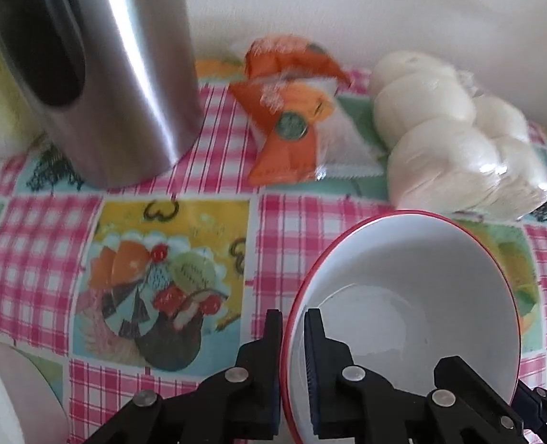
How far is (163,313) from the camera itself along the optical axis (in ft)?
0.54

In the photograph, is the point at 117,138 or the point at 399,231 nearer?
the point at 399,231

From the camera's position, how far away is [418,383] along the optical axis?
0.13m

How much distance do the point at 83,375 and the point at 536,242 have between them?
38.8 centimetres

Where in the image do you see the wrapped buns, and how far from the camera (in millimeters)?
(452, 143), 144 millimeters

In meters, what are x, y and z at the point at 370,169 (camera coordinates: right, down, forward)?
(0.067, -0.037, 0.193)

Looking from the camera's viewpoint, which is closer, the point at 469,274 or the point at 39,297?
the point at 469,274

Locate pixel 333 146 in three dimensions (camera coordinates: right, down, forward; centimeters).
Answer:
(3.9, -5.0, 18.7)

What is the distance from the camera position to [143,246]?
0.603ft

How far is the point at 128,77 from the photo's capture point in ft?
0.45

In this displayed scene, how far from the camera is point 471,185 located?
156 mm

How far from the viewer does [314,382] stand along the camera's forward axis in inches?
3.01

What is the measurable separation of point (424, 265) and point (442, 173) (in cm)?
6.1

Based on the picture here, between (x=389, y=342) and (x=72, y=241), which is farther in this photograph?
(x=72, y=241)

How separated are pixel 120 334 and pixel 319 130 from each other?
0.593ft

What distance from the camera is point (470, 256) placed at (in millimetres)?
112

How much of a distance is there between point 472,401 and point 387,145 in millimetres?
180

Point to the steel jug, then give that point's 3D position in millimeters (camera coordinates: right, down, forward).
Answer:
[99,43], at (-89, -92, 109)

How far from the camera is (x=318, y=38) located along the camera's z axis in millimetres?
290

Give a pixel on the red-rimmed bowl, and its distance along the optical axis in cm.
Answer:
(415, 296), 13.9 cm

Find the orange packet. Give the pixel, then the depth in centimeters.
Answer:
[290,124], 17.8 centimeters
